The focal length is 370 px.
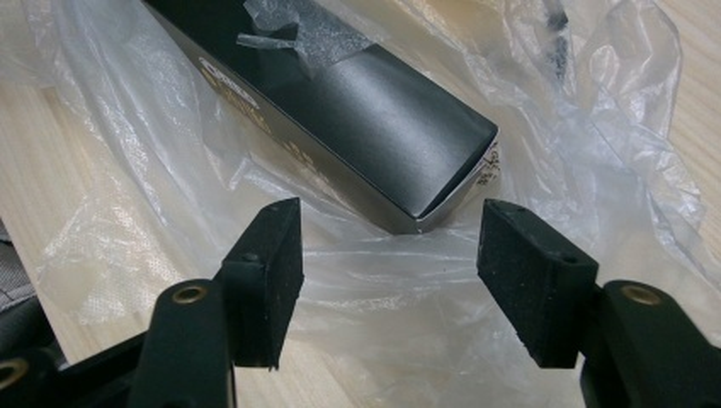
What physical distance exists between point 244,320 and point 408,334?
11.4cm

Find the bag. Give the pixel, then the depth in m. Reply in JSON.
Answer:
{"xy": [155, 170], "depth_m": 0.200}

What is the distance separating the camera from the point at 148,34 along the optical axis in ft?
0.728

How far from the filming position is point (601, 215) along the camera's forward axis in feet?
0.599

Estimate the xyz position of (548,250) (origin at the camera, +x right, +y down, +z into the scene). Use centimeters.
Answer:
(3.8, 0.9, 7.4)

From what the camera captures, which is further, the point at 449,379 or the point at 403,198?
the point at 449,379

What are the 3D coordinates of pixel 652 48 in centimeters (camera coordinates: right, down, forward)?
(16.6, -8.8, 20.8)

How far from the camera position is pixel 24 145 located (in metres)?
0.209

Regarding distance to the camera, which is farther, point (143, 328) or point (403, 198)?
point (143, 328)

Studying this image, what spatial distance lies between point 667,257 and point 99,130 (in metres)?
0.305

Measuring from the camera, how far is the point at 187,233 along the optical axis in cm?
18.9

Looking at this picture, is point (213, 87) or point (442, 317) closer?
point (442, 317)

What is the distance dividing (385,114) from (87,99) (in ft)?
0.610

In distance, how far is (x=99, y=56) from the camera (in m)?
0.220

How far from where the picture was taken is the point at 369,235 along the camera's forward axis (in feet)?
0.599

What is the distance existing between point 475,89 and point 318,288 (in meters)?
0.136

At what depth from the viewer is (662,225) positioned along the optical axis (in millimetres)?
180

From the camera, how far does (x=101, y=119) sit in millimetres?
211
